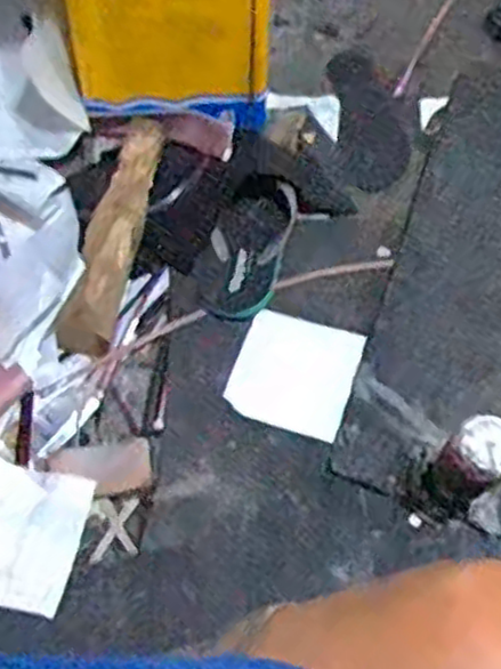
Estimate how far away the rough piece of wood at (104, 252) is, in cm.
93.8
